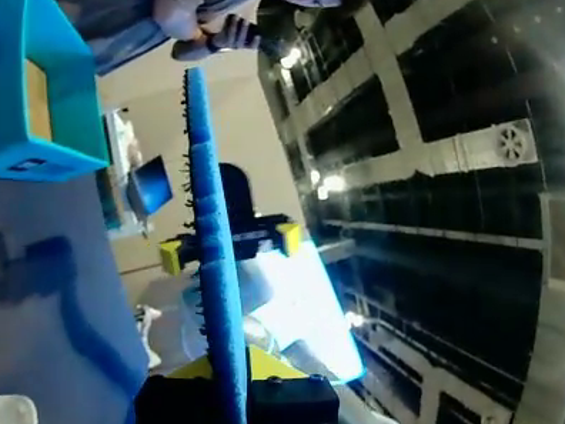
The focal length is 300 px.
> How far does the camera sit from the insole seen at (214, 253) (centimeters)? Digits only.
7.0
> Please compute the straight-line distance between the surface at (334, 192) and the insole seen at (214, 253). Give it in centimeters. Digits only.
589.8
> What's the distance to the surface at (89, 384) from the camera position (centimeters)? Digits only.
43.9
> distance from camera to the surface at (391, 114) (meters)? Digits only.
4.083
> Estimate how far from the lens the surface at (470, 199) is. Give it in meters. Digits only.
3.399
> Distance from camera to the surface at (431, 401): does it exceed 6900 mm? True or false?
False
